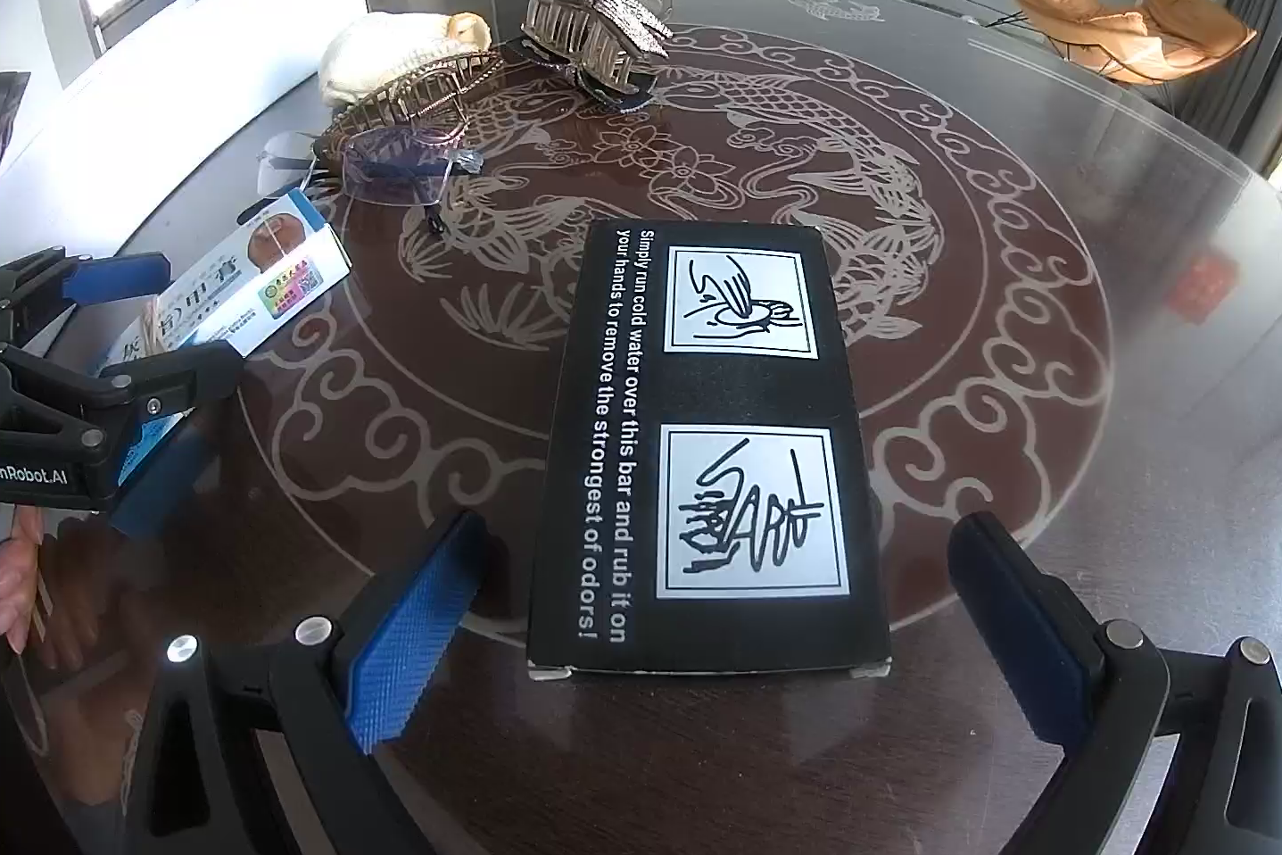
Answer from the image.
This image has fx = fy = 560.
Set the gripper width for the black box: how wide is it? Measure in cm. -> 6.3
